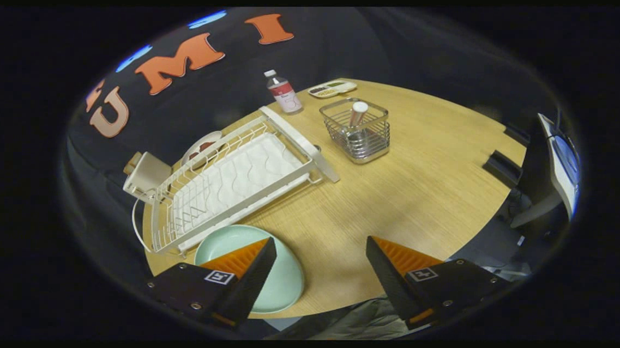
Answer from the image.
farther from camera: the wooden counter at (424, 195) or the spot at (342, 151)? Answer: spot at (342, 151)
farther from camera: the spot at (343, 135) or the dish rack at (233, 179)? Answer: dish rack at (233, 179)
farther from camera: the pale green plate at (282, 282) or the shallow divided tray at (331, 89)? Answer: shallow divided tray
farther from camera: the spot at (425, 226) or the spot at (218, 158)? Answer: spot at (218, 158)
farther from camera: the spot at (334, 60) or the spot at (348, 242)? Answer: spot at (334, 60)
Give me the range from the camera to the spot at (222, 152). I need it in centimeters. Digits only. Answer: 47.9
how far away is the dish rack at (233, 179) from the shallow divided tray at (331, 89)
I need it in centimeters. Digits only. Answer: 47.5
